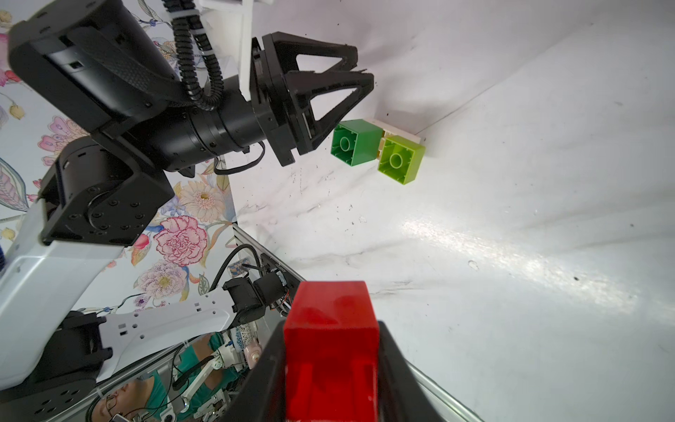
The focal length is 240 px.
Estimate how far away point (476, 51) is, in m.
0.184
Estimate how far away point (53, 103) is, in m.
0.136
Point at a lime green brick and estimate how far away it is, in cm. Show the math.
Pixel: (402, 155)
Edge pixels: (381, 152), (419, 166)
Apparent size = √((419 − 381)² + (166 − 152)²) = 40 px
Actual size ≈ 3.6 cm
Distance = focal length × actual size / apparent size = 240 × 3.6 / 40 = 21.6 cm
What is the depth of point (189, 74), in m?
0.162
